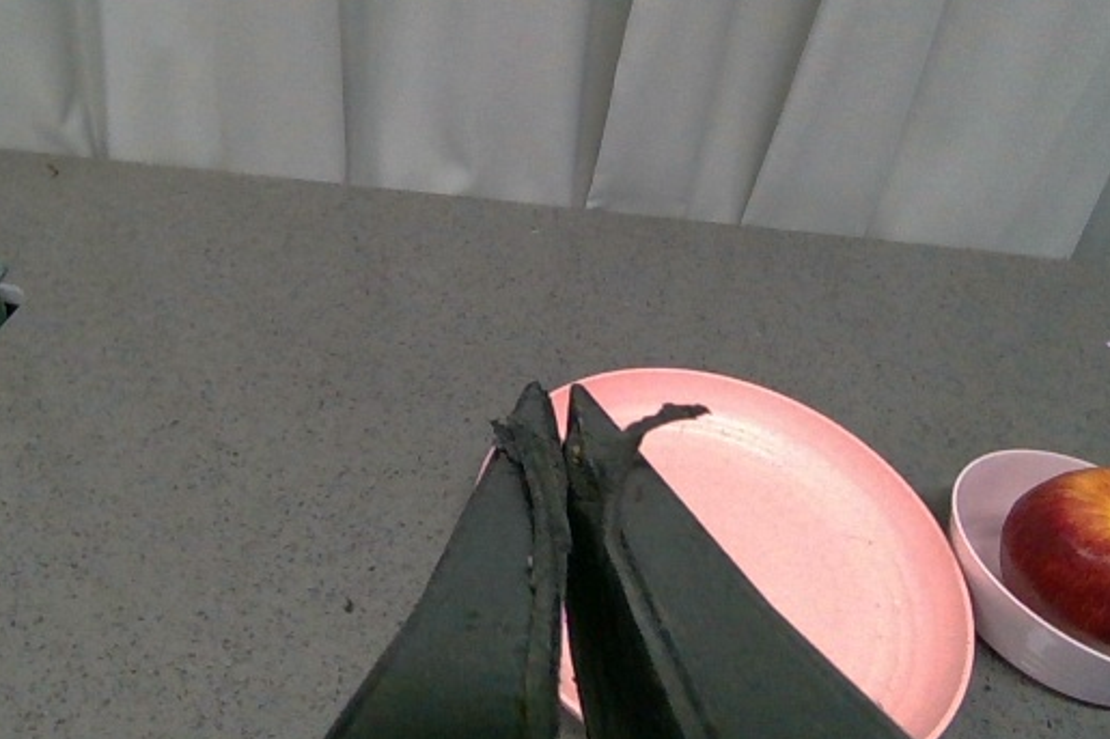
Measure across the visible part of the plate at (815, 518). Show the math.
Real size ≈ 20.3 cm
Opposite edges: (664, 368), (969, 673)
Size in pixels = sqrt((969 - 664)^2 + (673 - 368)^2) = 431 px
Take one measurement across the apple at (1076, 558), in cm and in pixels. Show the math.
Real size ≈ 7.1 cm
Opposite edges: (1076, 470), (1076, 636)
Size in pixels = 636 - 470 = 166 px
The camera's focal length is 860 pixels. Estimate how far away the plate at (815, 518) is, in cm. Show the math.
Depth = focal length * real size / size in pixels = 860 * 20.3 / 431 = 40.5 cm
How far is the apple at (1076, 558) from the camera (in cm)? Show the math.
Depth = focal length * real size / size in pixels = 860 * 7.1 / 166 = 36.8 cm
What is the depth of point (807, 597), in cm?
40.5
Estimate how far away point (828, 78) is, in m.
0.617
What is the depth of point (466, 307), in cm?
59.5
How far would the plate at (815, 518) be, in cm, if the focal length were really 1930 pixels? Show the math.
Depth = focal length * real size / size in pixels = 1930 * 20.3 / 431 = 90.9 cm
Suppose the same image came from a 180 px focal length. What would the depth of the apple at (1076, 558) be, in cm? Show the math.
Depth = focal length * real size / size in pixels = 180 * 7.1 / 166 = 7.7 cm
